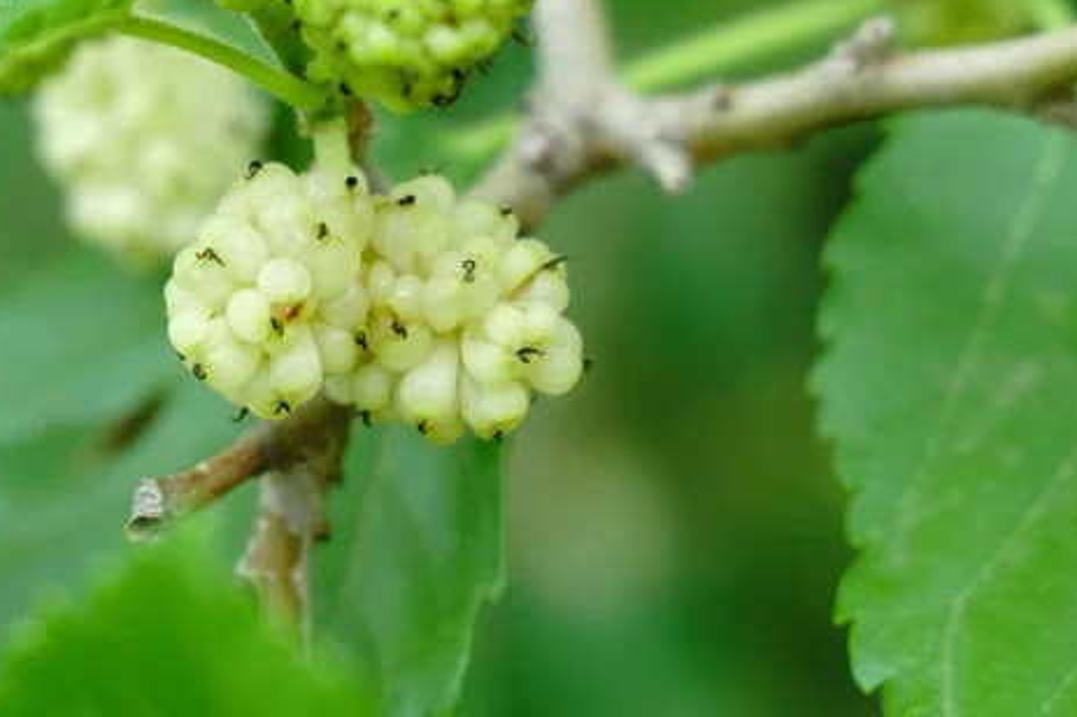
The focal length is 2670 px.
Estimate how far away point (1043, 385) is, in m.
0.173
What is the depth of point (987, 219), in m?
0.190
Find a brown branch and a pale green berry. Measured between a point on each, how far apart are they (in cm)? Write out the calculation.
Brown branch: pixel (236, 466), depth ≈ 14.0 cm
Pale green berry: pixel (461, 315), depth ≈ 13.9 cm
Offset across the image ≈ 1.4 cm
Depth offset = 14.0 − 13.9 = 0.1 cm
Total distance = √(offset across the image² + depth offset²) = √(1.4² + 0.1²) = 1.4 cm
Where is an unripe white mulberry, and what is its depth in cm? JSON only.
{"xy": [371, 306], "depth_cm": 14.0}
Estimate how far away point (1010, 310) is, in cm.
18.0
